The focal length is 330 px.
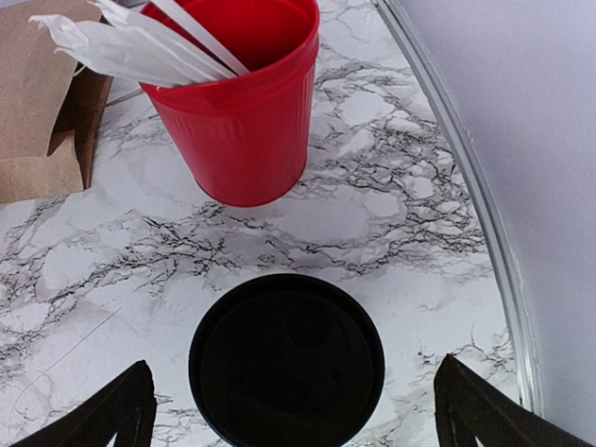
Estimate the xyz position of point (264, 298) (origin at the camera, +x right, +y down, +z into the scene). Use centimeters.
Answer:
(-1.4, 3.2, 13.7)

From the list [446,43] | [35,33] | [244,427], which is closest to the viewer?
[244,427]

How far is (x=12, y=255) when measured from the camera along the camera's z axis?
0.808 ft

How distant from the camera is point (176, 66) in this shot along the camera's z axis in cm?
10.6

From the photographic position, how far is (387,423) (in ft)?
0.730

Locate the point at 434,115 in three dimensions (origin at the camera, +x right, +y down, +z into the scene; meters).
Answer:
(0.143, -0.113, 0.311)

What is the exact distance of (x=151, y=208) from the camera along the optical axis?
0.268m

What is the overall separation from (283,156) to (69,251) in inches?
8.62

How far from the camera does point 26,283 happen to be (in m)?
0.239

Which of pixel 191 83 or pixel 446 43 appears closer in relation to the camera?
pixel 191 83

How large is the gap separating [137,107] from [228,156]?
0.623ft

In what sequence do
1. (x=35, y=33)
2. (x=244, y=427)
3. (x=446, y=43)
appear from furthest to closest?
(x=446, y=43) > (x=35, y=33) > (x=244, y=427)

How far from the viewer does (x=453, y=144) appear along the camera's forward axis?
0.302 metres

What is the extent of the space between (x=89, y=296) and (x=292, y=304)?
0.697ft

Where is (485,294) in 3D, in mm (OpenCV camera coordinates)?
(169, 64, 257)

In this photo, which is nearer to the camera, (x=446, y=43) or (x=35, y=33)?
(x=35, y=33)

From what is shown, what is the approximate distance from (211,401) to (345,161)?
0.225 m

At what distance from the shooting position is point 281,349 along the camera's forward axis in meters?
0.129

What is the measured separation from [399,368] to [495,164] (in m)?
0.220

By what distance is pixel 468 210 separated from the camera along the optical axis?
0.280 metres

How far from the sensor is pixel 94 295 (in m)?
0.242

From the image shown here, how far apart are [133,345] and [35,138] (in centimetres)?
18.9

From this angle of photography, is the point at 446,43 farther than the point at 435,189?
Yes
